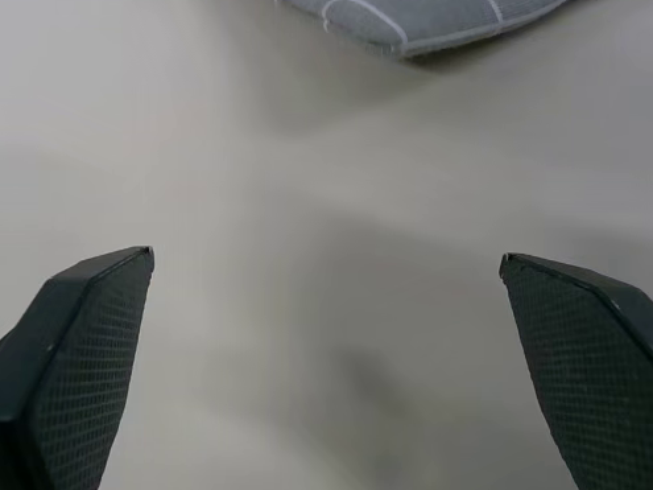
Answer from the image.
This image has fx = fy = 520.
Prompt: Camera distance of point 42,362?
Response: 5.8 cm

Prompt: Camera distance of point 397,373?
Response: 13.0 cm

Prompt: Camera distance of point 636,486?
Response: 6.7 cm

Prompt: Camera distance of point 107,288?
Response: 7.5 cm

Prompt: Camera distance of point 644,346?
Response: 6.6 cm

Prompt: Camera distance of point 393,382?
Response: 12.9 cm

